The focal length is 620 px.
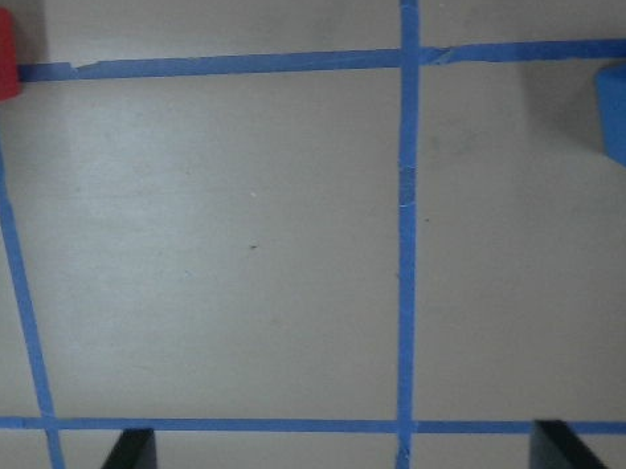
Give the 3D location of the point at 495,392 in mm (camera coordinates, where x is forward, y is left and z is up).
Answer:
(405, -118, -102)

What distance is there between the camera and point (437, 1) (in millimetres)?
324

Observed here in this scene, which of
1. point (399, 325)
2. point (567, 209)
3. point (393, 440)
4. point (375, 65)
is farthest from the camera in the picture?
point (393, 440)

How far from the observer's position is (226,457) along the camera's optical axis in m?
0.43

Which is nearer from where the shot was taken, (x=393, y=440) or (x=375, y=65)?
(x=375, y=65)

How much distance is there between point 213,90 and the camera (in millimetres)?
344

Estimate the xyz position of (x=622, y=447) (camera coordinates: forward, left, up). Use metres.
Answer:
(0.415, -0.204, -0.140)

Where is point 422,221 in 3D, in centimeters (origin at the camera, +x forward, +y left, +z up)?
(36.6, -6.5, 0.8)

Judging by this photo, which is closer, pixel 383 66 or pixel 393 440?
pixel 383 66

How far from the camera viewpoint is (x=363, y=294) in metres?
0.38

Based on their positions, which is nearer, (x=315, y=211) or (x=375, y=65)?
(x=375, y=65)

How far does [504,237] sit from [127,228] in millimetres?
227

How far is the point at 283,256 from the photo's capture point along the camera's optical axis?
0.38 metres

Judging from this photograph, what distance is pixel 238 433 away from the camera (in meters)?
0.42

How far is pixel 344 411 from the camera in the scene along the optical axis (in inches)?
16.31

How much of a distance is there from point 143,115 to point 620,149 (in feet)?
0.85

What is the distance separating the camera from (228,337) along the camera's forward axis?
1.308 feet

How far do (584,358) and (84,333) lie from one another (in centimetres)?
32.1

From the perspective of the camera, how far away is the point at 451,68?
335 millimetres

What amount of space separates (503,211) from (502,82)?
7.4cm

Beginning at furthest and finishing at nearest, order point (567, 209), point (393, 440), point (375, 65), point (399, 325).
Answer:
1. point (393, 440)
2. point (399, 325)
3. point (567, 209)
4. point (375, 65)

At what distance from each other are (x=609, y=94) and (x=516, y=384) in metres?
0.19

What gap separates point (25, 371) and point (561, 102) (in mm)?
377
